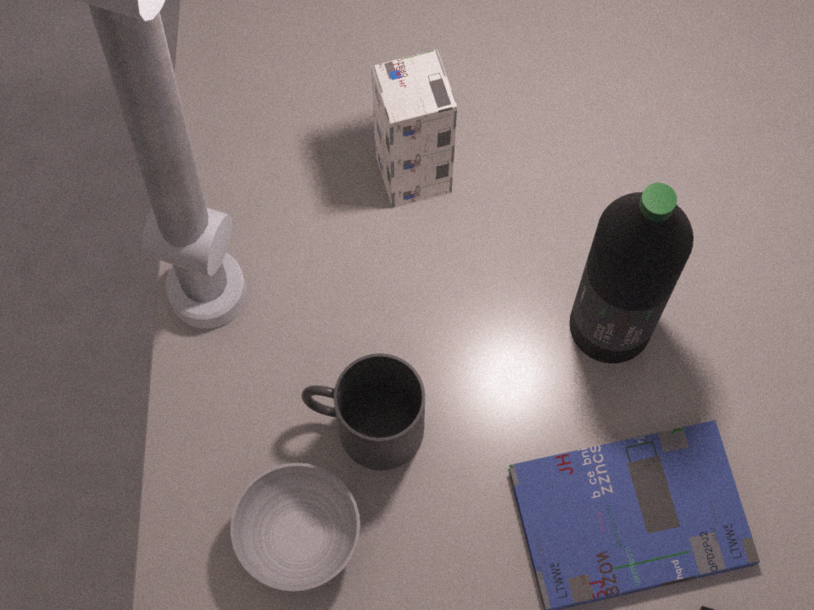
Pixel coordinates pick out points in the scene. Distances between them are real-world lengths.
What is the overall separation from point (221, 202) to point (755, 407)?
613 mm

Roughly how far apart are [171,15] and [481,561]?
1.632 metres

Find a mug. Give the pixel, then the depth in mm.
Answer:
(376, 410), 1446 mm

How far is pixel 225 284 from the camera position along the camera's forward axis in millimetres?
1457

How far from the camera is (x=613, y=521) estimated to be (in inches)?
54.74

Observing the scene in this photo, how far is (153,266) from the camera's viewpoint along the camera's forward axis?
8.239 feet

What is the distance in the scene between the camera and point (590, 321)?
4.570 ft

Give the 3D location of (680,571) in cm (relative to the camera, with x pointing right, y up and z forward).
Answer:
(26.9, -26.3, 137.2)

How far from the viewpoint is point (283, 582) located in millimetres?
1360

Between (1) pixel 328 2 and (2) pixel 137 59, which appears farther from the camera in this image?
(1) pixel 328 2

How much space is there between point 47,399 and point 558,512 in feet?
4.228

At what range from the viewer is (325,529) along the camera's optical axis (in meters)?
1.400

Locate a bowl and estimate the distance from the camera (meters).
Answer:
(295, 526), 1.402 meters

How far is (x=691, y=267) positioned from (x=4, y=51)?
1.650 meters

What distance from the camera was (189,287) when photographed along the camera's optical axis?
142.0 centimetres

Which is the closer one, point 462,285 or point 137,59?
point 137,59

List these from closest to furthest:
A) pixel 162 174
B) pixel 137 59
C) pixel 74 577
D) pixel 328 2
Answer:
1. pixel 137 59
2. pixel 162 174
3. pixel 328 2
4. pixel 74 577

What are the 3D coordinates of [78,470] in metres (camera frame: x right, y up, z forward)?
(-0.560, -0.283, 2.375)

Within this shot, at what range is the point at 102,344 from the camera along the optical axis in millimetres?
2458
